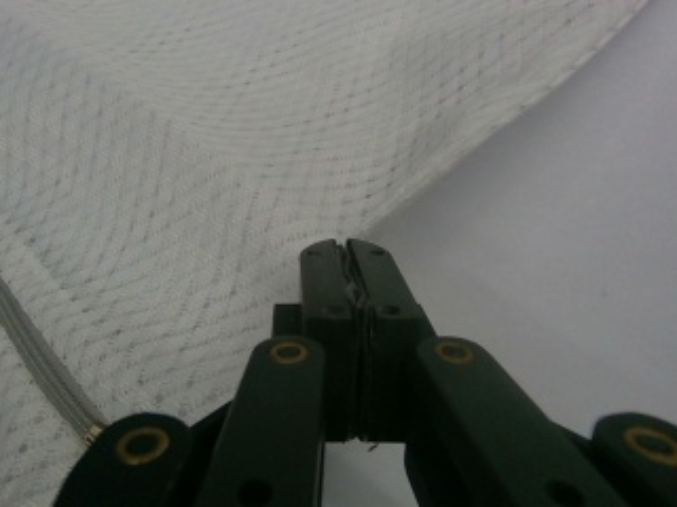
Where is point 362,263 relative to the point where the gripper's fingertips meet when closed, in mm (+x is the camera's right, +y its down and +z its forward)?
(5, -4, -14)

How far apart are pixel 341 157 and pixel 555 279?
0.079 meters

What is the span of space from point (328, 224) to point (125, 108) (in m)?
0.089

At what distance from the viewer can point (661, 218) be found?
15.3 cm

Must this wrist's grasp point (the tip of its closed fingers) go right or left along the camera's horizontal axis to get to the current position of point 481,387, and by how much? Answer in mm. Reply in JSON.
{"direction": "right", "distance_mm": 20}

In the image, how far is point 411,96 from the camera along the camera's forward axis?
0.546ft

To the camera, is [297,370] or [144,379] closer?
[297,370]

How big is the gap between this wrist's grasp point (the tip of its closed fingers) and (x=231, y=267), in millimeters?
43

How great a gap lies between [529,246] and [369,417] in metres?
0.095

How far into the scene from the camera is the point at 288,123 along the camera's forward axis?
17.0 centimetres

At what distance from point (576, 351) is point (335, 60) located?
133mm

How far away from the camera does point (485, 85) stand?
15.8 cm

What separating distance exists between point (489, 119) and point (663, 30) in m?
0.086

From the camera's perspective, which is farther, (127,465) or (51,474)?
(51,474)

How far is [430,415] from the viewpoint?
0.065 m

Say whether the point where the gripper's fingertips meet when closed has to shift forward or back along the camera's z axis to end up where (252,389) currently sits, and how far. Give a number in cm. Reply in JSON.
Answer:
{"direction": "back", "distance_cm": 4.9}

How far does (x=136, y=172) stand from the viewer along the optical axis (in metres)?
0.158

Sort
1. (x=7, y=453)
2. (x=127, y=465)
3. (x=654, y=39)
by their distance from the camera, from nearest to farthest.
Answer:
(x=127, y=465) < (x=7, y=453) < (x=654, y=39)

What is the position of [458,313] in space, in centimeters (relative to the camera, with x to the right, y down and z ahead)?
(3.7, 1.9, 14.5)

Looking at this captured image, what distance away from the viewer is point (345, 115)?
16.9 centimetres

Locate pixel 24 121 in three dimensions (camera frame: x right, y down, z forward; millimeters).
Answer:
(-118, -50, 163)

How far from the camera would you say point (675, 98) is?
16.7 cm

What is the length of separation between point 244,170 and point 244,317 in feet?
0.179

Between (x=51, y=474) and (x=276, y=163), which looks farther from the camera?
(x=276, y=163)

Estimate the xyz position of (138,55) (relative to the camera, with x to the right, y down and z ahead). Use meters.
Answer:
(-0.081, -0.080, 0.179)

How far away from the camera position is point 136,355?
12.1cm

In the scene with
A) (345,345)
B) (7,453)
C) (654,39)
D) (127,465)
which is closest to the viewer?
(127,465)
